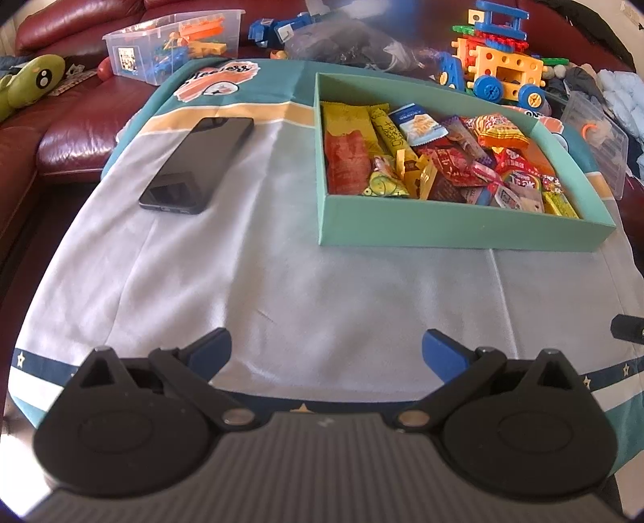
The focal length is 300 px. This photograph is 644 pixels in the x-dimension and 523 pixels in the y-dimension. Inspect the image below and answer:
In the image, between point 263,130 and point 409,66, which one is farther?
point 409,66

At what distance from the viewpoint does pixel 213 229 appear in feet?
0.831

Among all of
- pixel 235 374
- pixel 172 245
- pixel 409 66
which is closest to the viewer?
pixel 235 374

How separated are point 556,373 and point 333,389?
0.478 feet

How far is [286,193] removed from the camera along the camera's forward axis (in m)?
0.285

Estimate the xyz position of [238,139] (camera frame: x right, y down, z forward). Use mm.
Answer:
(-101, -139, 321)

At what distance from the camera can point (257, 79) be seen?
0.440 m

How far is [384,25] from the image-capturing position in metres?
0.626

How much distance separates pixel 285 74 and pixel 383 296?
0.427m

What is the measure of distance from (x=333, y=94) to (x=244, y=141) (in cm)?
13.9

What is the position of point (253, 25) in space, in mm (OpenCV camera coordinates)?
(-215, -700, 683)

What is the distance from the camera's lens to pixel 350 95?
36.5 centimetres

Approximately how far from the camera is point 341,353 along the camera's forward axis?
204 millimetres

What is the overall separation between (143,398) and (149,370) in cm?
2.3

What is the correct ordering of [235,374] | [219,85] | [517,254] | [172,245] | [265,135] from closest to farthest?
[235,374] → [172,245] → [517,254] → [265,135] → [219,85]

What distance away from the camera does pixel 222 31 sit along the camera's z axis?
553mm

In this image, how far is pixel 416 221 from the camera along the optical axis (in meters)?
0.234

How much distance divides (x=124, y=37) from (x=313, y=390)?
842 mm

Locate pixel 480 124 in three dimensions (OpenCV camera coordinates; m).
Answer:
(0.220, -0.189, 0.354)

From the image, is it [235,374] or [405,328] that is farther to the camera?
[405,328]

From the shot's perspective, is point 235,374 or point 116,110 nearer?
point 235,374

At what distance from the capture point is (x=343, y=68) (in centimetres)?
48.4

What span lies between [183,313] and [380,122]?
0.305 metres
